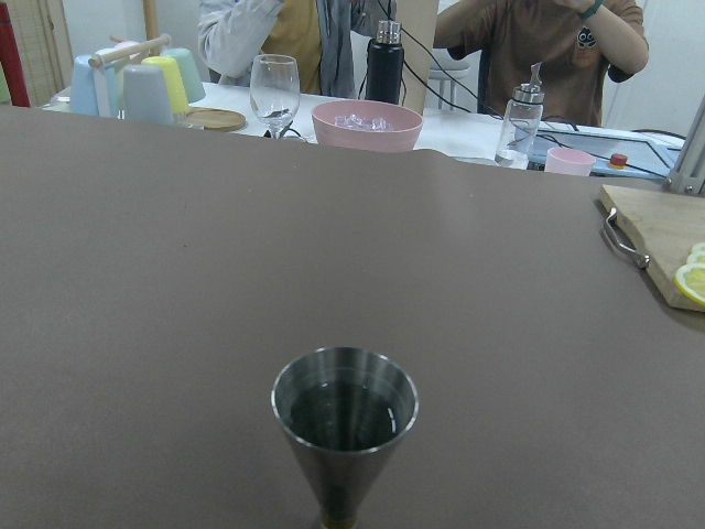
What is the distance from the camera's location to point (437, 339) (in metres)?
0.38

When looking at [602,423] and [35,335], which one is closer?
[602,423]

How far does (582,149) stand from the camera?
1027 mm

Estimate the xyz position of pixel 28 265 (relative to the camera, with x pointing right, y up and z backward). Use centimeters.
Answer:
(-26.6, 0.2, -41.8)

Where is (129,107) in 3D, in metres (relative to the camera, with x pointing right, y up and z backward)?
(-0.348, 0.249, -0.796)

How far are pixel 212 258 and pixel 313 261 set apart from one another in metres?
0.09

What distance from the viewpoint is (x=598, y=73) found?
1519 mm

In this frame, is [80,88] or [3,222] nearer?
[3,222]

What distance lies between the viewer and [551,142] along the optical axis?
1046 mm

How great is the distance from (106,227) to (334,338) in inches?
10.22

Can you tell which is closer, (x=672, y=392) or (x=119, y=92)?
(x=672, y=392)

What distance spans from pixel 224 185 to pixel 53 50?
1.66 metres

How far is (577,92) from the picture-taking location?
1535 millimetres

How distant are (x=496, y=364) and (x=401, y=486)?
0.412 ft

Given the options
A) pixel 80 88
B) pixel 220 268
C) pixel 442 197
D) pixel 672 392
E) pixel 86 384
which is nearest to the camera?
pixel 86 384

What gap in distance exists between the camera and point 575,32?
1.47 metres

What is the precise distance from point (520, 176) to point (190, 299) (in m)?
0.46

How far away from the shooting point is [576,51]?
1.49 m

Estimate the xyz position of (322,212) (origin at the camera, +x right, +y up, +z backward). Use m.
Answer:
(-0.033, 0.058, -0.540)

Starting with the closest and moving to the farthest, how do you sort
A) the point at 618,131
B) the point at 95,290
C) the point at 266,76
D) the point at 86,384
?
the point at 86,384
the point at 95,290
the point at 266,76
the point at 618,131

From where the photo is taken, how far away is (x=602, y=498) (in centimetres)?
27.4

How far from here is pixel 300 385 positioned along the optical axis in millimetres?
182

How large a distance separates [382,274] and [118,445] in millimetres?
245
